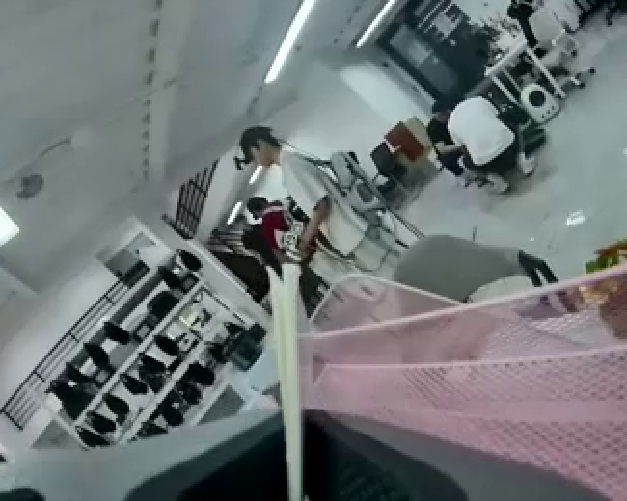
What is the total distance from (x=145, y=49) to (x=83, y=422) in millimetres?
3041

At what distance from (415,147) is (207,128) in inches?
124.43

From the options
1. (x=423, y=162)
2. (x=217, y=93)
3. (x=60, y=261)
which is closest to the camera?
(x=60, y=261)

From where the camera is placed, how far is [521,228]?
1804mm

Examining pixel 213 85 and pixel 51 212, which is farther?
pixel 213 85

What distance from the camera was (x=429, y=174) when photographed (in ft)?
14.826

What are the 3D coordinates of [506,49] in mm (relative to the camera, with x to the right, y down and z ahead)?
(2308, -2467, 2794)

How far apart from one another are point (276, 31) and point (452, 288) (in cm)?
364.1

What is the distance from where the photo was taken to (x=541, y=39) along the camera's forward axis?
2.491 m

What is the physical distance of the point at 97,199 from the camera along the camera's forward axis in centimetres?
267.7

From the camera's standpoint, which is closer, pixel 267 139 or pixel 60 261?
pixel 267 139

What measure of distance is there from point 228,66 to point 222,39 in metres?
0.484

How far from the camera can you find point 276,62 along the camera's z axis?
2927 mm

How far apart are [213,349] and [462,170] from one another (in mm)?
3266

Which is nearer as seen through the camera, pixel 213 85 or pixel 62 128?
pixel 62 128

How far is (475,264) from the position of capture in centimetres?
88.5

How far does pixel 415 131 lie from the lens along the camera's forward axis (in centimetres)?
445.7

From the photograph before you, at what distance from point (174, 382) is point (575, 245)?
3.114 meters

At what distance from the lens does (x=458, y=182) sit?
3383 millimetres

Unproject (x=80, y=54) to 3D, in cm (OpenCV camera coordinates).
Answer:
(-145.1, -126.0, 135.6)

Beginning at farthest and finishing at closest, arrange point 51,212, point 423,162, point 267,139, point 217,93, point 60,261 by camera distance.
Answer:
1. point 423,162
2. point 217,93
3. point 60,261
4. point 51,212
5. point 267,139

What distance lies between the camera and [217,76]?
9.609 feet

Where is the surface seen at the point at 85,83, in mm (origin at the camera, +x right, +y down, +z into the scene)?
(-1557, -1181, 1572)
